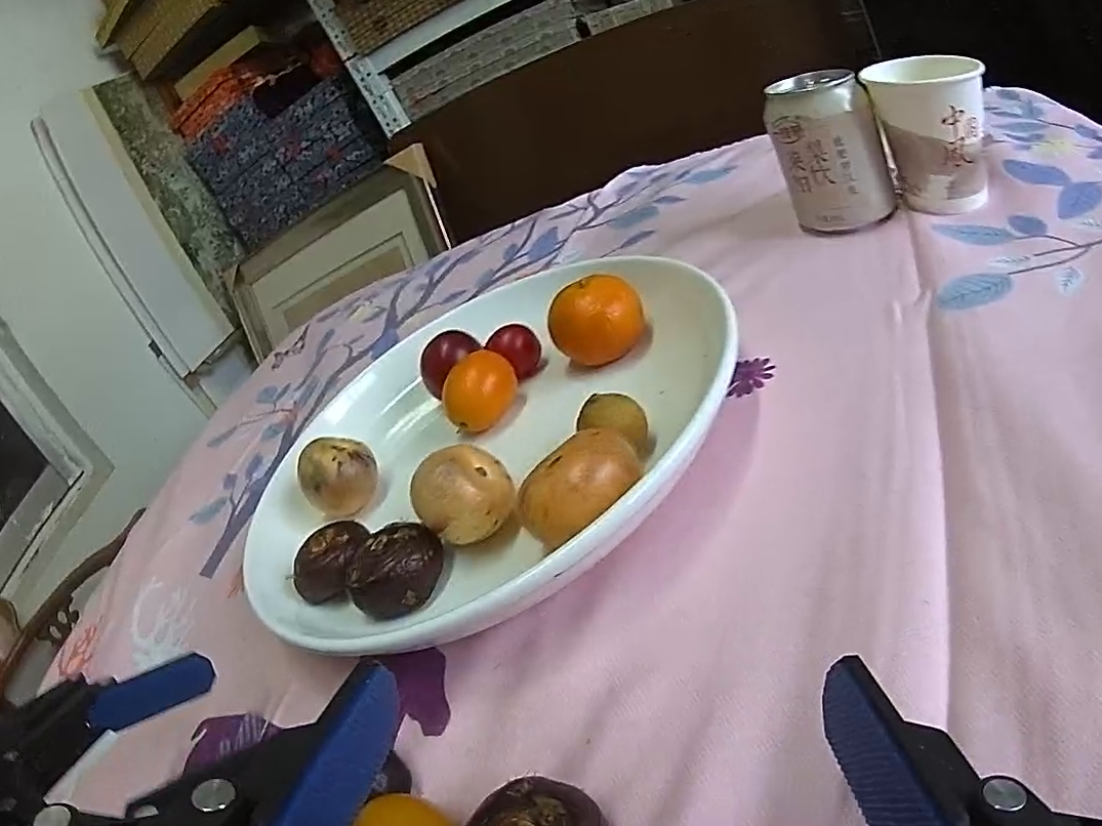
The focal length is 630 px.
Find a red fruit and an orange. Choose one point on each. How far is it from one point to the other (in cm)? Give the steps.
Red fruit: pixel (446, 346), depth ~ 32.6 cm
Orange: pixel (595, 319), depth ~ 28.6 cm
Offset in the image plane ~ 8.1 cm
Depth offset = 32.6 - 28.6 = 4.0 cm
Straight-line distance = sqrt(offset in the image plane**2 + depth offset**2) = sqrt(8.1**2 + 4.0**2) = 9.0 cm
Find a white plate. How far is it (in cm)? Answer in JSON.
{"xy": [680, 370], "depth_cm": 27.3}
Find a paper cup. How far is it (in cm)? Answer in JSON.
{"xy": [930, 101], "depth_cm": 24.6}
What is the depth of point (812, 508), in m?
0.201
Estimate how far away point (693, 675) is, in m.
0.178
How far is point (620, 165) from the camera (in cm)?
103.3
